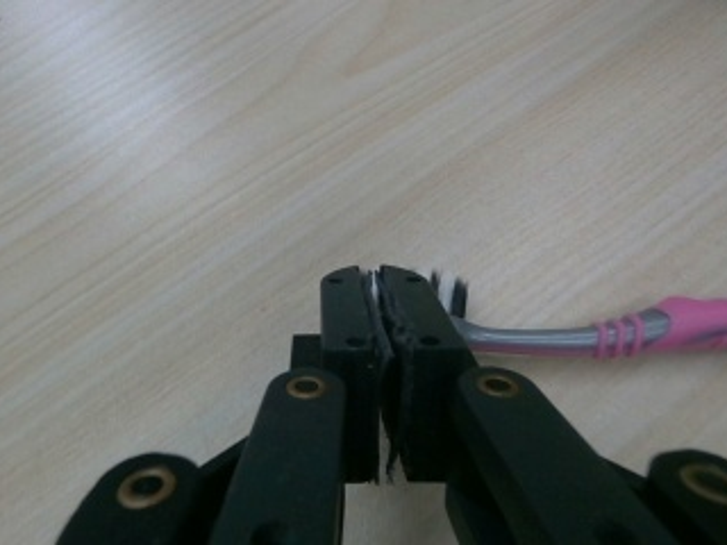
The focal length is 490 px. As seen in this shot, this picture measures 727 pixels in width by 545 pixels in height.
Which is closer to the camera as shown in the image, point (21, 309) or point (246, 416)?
point (246, 416)

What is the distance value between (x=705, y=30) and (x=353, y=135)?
11.1 cm

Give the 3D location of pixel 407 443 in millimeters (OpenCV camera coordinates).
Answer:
(7, 27, 78)

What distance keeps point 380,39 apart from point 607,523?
162 mm

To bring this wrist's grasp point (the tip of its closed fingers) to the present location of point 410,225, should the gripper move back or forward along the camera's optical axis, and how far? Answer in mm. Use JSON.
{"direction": "forward", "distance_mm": 22}

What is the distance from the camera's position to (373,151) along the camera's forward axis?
14.9 centimetres

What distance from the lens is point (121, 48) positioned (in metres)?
0.189

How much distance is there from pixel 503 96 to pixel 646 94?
0.040m

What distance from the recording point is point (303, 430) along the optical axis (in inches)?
2.46

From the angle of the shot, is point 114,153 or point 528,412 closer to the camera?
point 528,412

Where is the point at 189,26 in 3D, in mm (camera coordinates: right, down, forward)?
(-69, -97, 189)

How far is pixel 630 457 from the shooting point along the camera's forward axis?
105mm

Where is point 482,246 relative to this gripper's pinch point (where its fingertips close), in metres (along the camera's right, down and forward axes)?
(0.029, -0.014, 0.017)

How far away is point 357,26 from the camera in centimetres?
17.6

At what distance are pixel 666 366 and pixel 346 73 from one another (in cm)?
12.6

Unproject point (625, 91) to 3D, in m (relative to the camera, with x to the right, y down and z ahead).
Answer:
(0.076, -0.053, 0.148)

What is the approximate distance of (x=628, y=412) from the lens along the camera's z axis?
0.357 feet

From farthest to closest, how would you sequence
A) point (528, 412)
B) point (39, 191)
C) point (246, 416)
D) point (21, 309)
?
point (39, 191)
point (21, 309)
point (246, 416)
point (528, 412)

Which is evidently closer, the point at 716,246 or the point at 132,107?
the point at 716,246

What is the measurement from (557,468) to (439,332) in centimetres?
2.9

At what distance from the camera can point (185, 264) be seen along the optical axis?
0.454 ft

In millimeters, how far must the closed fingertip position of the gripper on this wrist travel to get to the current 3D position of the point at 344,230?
32

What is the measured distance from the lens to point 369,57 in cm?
16.8

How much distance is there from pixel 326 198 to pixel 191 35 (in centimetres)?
10.0

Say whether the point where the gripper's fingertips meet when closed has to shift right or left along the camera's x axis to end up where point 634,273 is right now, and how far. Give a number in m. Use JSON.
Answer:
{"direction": "right", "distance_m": 0.063}

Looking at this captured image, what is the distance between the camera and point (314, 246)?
0.137m

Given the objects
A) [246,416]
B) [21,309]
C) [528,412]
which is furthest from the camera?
[21,309]
